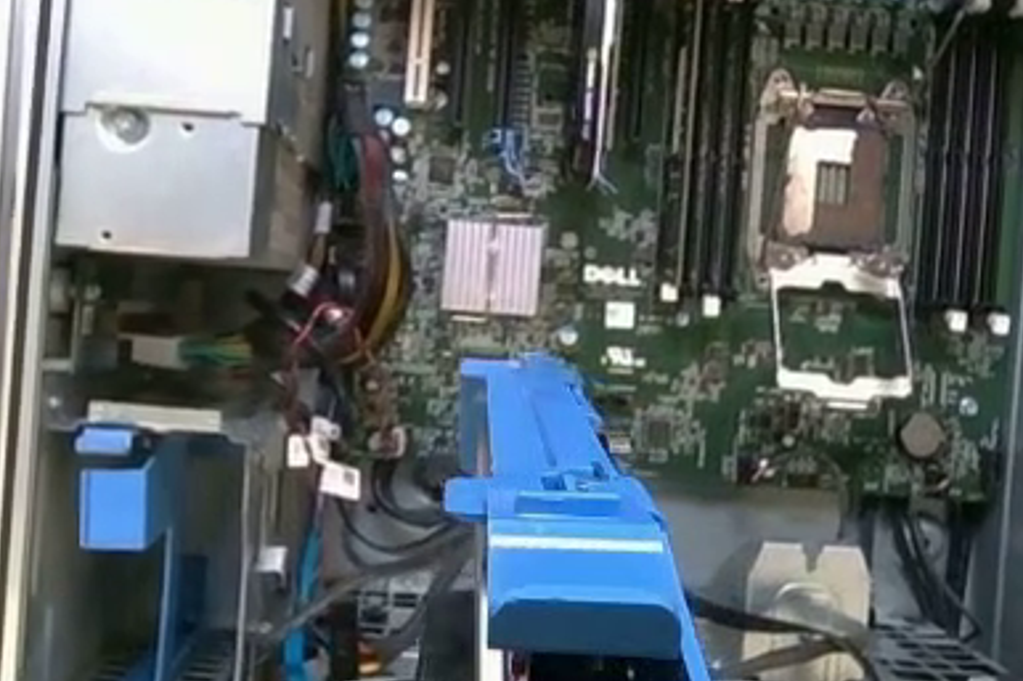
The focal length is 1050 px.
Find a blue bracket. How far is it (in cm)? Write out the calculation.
Location: (581, 576)
Endpoints: (489, 645), (689, 617)
Span in pixels = sqrt((689 - 489)^2 + (645 - 617)^2) = 202 px
True span ≈ 2.1 cm
Distance from the camera = focal length * true span / span in pixels = 1050 * 2.1 / 202 = 10.9 cm
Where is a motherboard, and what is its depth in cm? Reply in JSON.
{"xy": [693, 112], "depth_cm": 48.5}
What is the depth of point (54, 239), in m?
0.34
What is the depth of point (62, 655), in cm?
38.7
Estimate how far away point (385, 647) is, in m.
0.43
